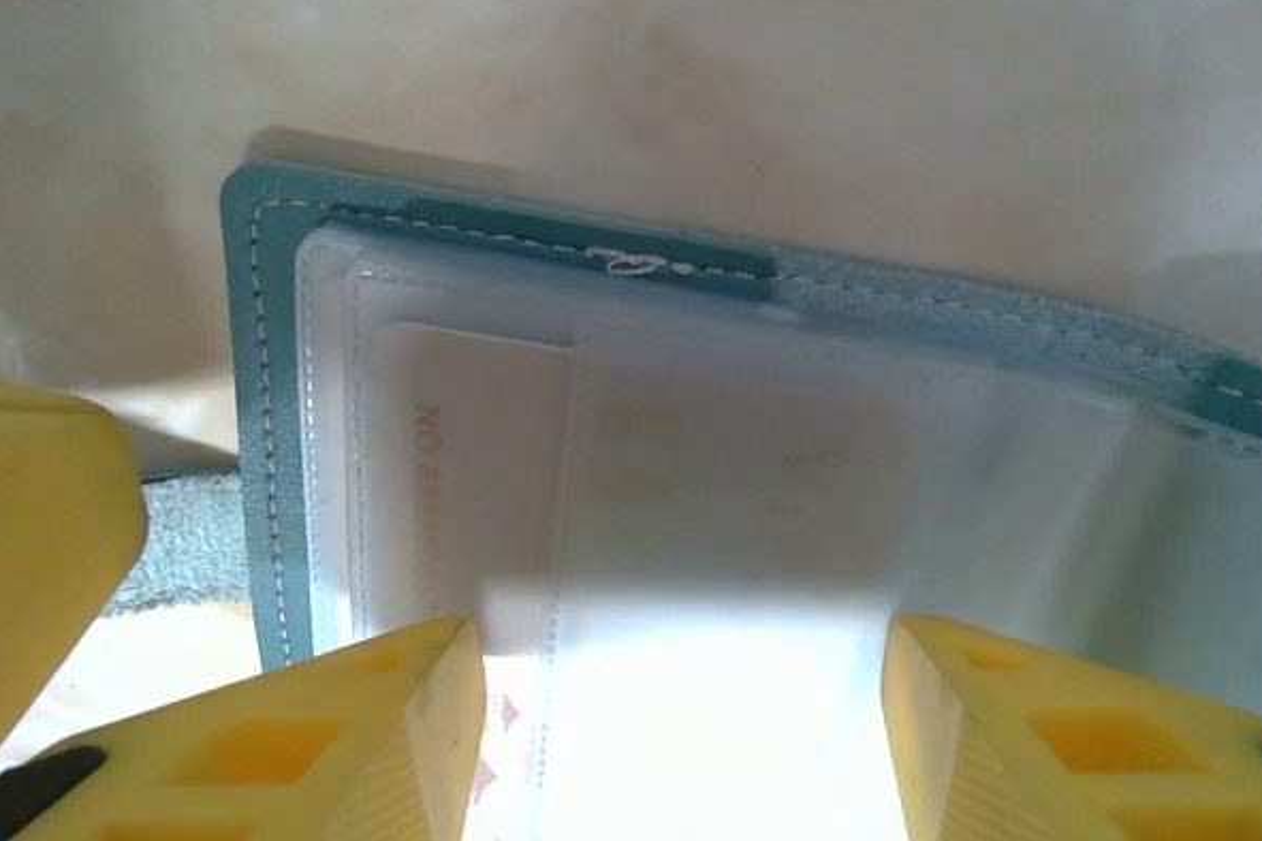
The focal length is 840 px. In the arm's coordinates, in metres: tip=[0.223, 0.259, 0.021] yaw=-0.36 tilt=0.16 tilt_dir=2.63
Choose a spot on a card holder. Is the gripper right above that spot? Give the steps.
Card holder: at (786, 483)
Where the gripper would land: (694, 611)
Offset right in the image: about 0.010 m
Offset up in the image: about 0.019 m
Image right, in the arm's axes = (cos(yaw), sin(yaw)) = (cos(-0.36), sin(-0.36)) = (0.936, -0.352)
Image up, in the arm's axes = (-sin(yaw), cos(yaw)) = (0.352, 0.936)
Move = offset right * image right + offset up * image up = 0.010 * (0.936, -0.352) + 0.019 * (0.352, 0.936) = (0.016, 0.014) m
New position = tip + move = (0.223, 0.259) + (0.016, 0.014) = (0.239, 0.273) m
Distance to move = sqrt(0.016^2 + 0.014^2) = 0.021 m
Lined up (within 0.02 m)? 0.021 >= 0.02, so no
